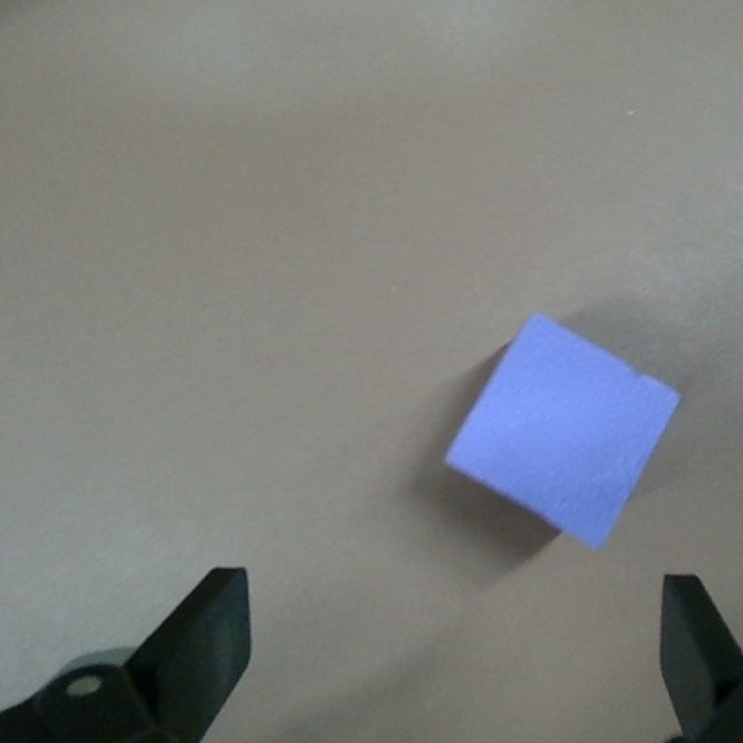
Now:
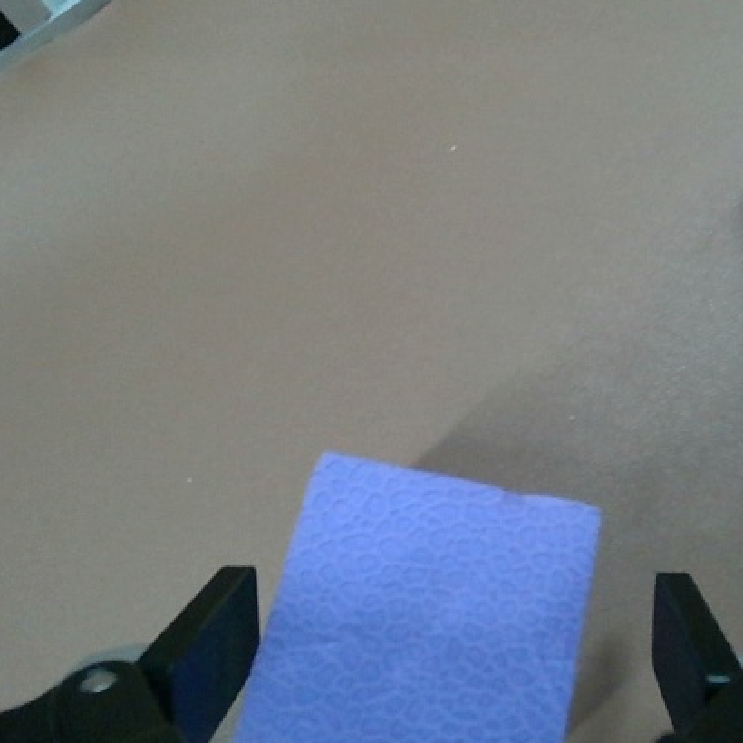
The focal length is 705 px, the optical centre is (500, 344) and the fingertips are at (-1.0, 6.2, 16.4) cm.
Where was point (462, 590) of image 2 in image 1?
[593, 414]
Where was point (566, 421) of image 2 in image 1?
[648, 333]
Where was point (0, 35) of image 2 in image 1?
out of view
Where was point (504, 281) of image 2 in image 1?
[636, 224]
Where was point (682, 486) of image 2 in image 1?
[706, 398]
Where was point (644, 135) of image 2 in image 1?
out of view
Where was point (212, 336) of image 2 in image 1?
[425, 194]
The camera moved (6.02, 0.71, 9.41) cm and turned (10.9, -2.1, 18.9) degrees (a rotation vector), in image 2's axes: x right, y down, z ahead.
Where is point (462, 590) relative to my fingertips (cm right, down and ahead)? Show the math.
Match in image 1: (593, 414)
Lens distortion: small
Corrected for the turn = (593, 414) rotated by (-10.9, 2.1, -18.9) degrees = (664, 512)
Shift in x = 664 - 462 = 202 px
Pixels from centre = 664 - 500 = 164 px
Depth = (focal length · move right - pixels from centre · move ahead) / shift = (705 · 6.02 - 164 · 9.41) / 202 = (4244.1 - 1543.24) / 202 = 2700.86 / 202 = 13.4 cm
Right of the camera = (x - centre x) · depth / focal length = (462 - 500) · 13.4 / 705 = -0.7 cm
Down from the camera = (y - centre y) · depth / focal length = (590 - 344) · 13.4 / 705 = 4.7 cm
Offset = (right, down, depth) - fingertips = (-0.7, 4.7, 13.4) - (-1.0, 6.2, 16.4) = (0.3, -1.5, -3.0) cm
Is that point where the fingertips would close? maybe
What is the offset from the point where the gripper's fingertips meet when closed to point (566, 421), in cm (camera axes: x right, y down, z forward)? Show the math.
Match in image 1: (648, 333)
Lens distortion: small
Corrected for the turn = (648, 333) rotated by (-10.9, 2.1, -18.9) degrees = (687, 413)
Shift in x = 687 - 566 = 121 px
Pixels from centre = 687 - 500 = 187 px
Depth = (focal length · move right - pixels from centre · move ahead) / shift = (705 · 6.02 - 187 · 9.41) / 121 = (4244.1 - 1759.67) / 121 = 2484.43 / 121 = 20.5 cm
Right of the camera = (x - centre x) · depth / focal length = (566 - 500) · 20.5 / 705 = 1.9 cm
Down from the camera = (y - centre y) · depth / focal length = (421 - 344) · 20.5 / 705 = 2.2 cm
Offset = (right, down, depth) - fingertips = (1.9, 2.2, 20.5) - (-1.0, 6.2, 16.4) = (2.9, -4.0, 4.1) cm
Is that point where the fingertips would close? no
